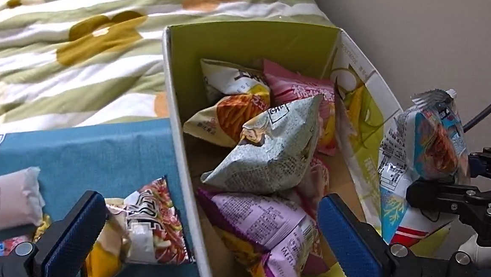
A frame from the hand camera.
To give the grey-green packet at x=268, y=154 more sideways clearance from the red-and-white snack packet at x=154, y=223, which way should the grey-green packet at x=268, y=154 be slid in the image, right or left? Right
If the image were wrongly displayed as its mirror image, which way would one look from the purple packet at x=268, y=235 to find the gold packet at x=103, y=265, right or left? Right
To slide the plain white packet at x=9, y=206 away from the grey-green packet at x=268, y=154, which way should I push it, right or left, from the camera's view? Left
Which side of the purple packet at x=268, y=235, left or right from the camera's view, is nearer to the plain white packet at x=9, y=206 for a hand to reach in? Left
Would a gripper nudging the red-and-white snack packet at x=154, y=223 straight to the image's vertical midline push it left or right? Right
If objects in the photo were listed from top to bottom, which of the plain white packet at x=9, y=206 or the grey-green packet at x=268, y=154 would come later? The plain white packet
